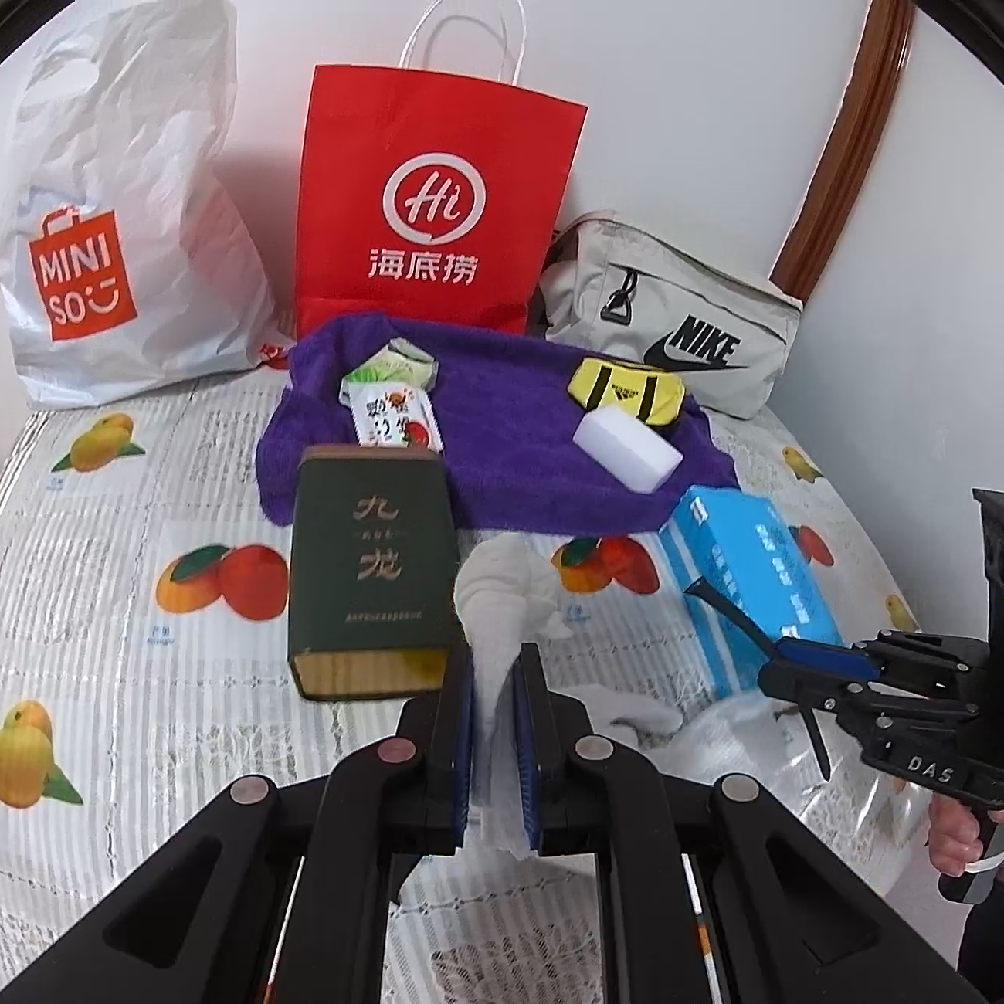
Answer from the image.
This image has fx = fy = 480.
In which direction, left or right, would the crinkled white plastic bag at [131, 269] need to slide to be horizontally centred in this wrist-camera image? Right
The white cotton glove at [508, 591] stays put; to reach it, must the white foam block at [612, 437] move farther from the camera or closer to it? Closer
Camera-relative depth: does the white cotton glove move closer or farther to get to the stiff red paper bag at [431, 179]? Farther
